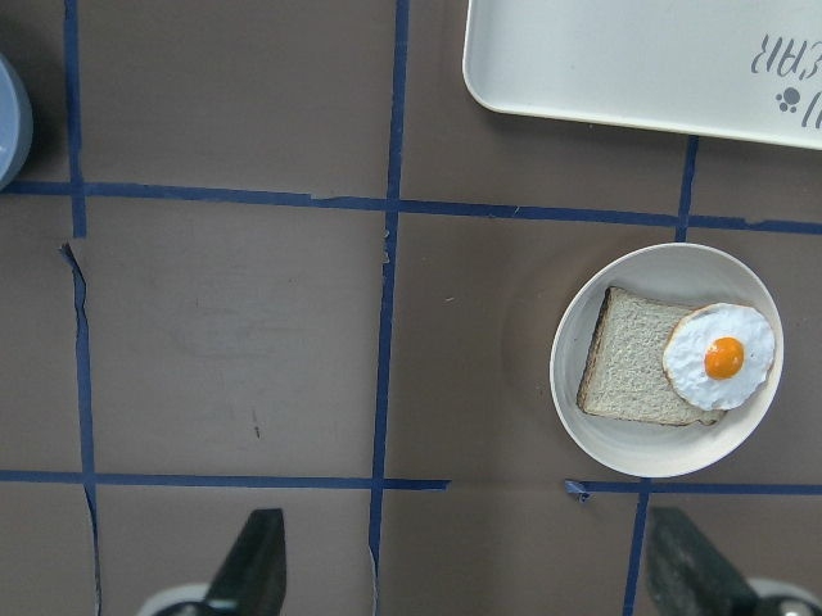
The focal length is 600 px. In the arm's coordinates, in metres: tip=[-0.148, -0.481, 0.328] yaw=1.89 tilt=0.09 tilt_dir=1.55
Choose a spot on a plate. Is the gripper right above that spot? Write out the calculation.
Plate: pixel (691, 275)
Going straight down, the gripper lands at: (399, 323)
Error right in the image ~ 0.242 m
Error up in the image ~ 0.035 m
Image right, in the arm's axes = (cos(yaw), sin(yaw)) = (cos(1.89), sin(1.89)) = (-0.314, 0.949)
Image up, in the arm's axes = (-sin(yaw), cos(yaw)) = (-0.949, -0.314)
Move = error right * image right + error up * image up = 0.242 * (-0.314, 0.949) + 0.035 * (-0.949, -0.314) = (-0.109, 0.219) m
Target = tip + move = (-0.148, -0.481) + (-0.109, 0.219) = (-0.257, -0.262) m
Distance to move = sqrt((-0.109)**2 + 0.219**2) = 0.245 m
Lined up (within 0.02 m)? 0.245 >= 0.02, so no
